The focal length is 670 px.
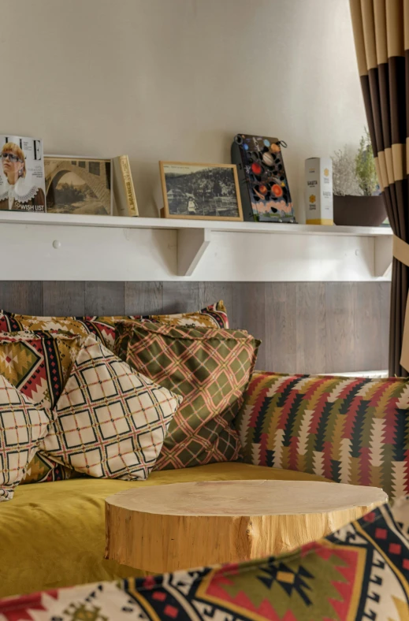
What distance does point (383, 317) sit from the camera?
3.02 m

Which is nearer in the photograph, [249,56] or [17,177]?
[17,177]

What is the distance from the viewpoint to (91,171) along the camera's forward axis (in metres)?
2.29

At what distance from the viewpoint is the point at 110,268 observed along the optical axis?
95.0 inches

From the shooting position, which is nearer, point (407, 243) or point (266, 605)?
point (266, 605)

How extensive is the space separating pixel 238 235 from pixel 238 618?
2353mm

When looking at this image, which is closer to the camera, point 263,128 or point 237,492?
point 237,492

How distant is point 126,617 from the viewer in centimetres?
35

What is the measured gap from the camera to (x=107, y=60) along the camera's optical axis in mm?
2418

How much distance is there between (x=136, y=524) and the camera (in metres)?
1.17

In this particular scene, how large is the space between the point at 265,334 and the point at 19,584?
5.40ft

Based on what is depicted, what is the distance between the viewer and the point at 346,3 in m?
2.91

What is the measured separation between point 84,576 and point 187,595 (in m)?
0.99

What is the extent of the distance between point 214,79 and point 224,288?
32.0 inches

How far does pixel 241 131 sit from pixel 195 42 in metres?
0.38

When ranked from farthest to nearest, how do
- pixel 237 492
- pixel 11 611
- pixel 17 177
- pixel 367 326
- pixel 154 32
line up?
pixel 367 326 > pixel 154 32 > pixel 17 177 > pixel 237 492 > pixel 11 611

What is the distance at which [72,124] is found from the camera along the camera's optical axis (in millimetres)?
2352

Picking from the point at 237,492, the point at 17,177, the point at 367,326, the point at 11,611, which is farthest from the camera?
the point at 367,326

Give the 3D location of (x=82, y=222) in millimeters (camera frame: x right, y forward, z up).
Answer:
(-400, 2205, 288)

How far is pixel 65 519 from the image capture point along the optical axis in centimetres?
141

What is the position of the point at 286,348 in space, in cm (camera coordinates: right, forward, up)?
(34, 275, -16)

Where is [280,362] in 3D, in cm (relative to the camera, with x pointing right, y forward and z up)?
(31, 274, -21)

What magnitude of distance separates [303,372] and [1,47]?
5.43ft
